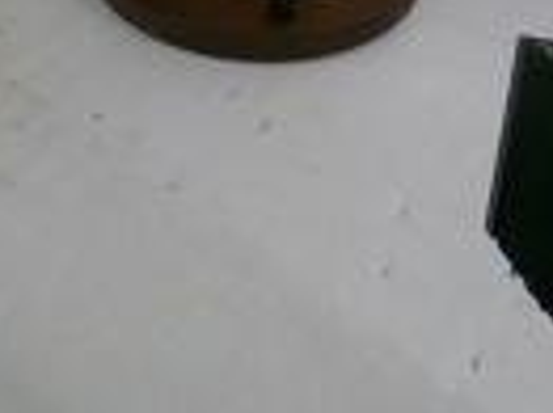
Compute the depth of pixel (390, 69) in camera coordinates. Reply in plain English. The depth of pixel (390, 69) is 26.6 cm.
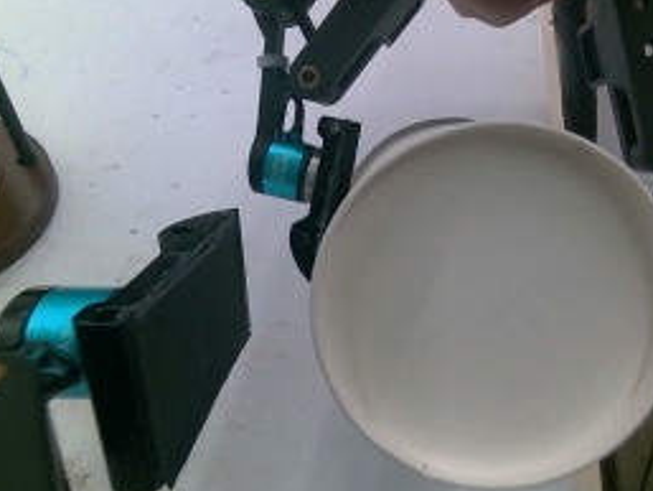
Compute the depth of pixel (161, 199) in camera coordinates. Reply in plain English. The depth of pixel (161, 199) is 27.6 cm.
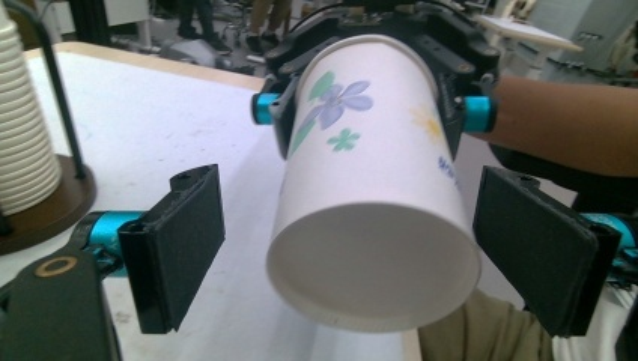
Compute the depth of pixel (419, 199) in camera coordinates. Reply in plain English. The depth of pixel (419, 199) is 7.7 cm.
